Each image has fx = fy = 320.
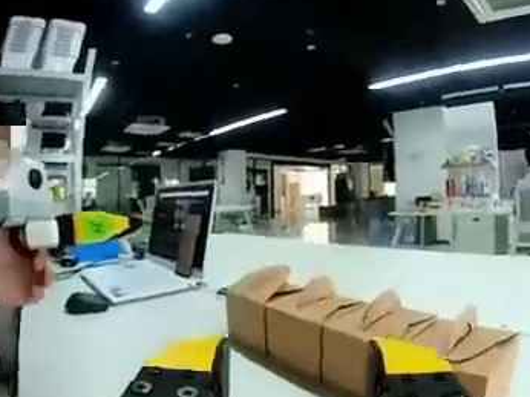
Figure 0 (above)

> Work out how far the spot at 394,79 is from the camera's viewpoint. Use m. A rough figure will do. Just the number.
3.9
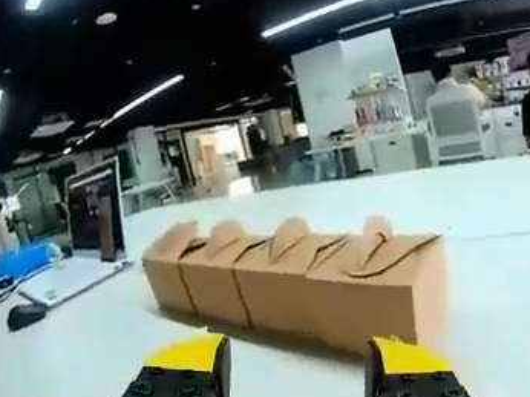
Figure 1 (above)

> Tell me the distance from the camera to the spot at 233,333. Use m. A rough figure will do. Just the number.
0.4
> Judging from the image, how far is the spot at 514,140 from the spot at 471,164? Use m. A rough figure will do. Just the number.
2.1
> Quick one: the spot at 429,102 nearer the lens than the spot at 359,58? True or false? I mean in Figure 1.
True.
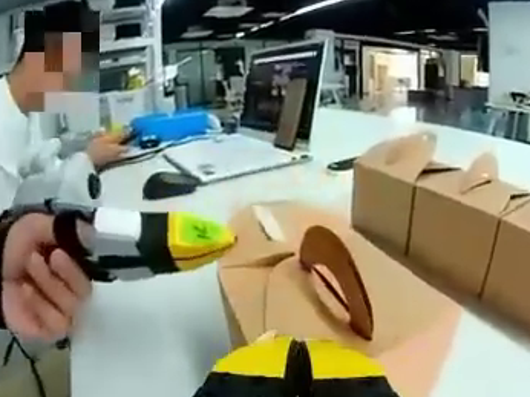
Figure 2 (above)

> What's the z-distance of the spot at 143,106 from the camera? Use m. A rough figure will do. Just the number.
2.0
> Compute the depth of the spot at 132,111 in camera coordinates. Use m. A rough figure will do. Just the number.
2.0
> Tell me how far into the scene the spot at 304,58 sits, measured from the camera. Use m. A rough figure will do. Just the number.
0.7
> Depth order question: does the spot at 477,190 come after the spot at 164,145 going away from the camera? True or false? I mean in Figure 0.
False.
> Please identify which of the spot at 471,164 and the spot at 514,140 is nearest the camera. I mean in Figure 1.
spot at 471,164
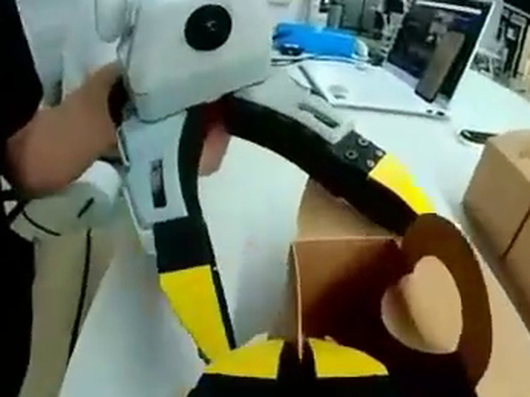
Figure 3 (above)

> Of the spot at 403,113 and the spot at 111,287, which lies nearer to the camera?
spot at 111,287
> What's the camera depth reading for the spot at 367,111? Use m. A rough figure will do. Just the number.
0.5
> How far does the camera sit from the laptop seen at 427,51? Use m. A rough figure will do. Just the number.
0.6
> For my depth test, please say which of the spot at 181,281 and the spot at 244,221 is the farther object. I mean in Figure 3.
spot at 244,221
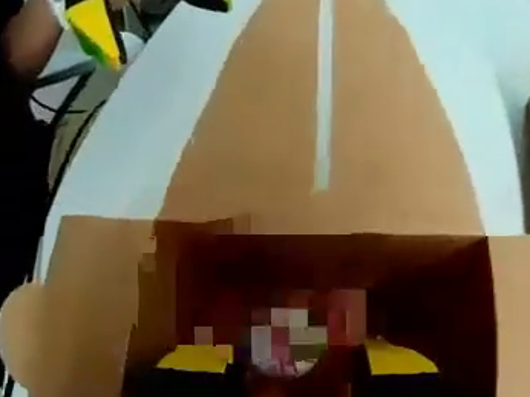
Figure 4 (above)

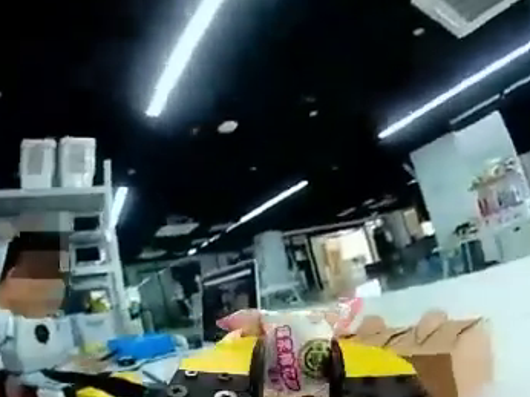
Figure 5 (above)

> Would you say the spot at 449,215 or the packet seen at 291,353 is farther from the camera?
spot at 449,215
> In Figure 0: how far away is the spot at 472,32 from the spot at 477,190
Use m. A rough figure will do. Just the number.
1.9
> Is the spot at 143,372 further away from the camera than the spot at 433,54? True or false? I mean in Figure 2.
False.
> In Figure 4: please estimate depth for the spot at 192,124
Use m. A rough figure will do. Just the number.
0.2
